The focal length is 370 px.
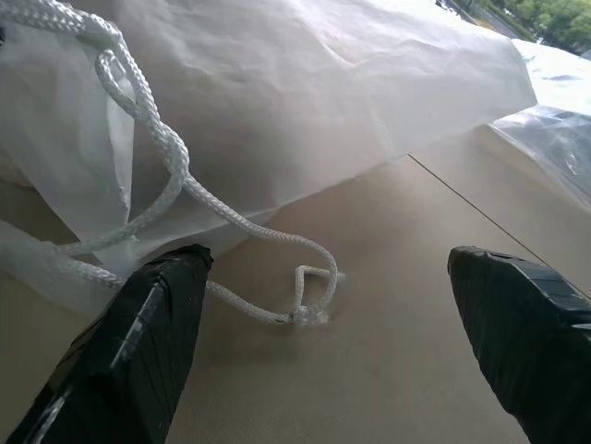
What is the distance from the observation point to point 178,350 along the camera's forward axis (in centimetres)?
7.6

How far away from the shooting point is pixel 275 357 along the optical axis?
132 millimetres

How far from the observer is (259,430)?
4.44 inches

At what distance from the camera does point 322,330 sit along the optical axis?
0.477ft

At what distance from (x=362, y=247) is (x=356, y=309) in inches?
1.47

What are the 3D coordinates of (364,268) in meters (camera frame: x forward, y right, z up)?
(0.173, 0.035, -0.023)

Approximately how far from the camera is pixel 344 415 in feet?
0.410

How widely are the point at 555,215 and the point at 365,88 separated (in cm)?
20.8

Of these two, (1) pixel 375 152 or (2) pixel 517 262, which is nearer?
(2) pixel 517 262

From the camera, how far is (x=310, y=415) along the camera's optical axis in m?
0.121

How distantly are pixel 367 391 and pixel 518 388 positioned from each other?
7.4cm

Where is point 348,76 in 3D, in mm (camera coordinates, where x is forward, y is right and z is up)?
(151, 24, 60)

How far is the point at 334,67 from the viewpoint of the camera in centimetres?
14.9

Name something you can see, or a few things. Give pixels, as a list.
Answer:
- thin white cord [174, 175]

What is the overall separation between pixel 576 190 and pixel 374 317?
0.789 ft

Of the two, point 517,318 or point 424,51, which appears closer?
point 517,318

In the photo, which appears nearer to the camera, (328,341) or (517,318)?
(517,318)

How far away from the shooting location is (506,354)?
0.073 m
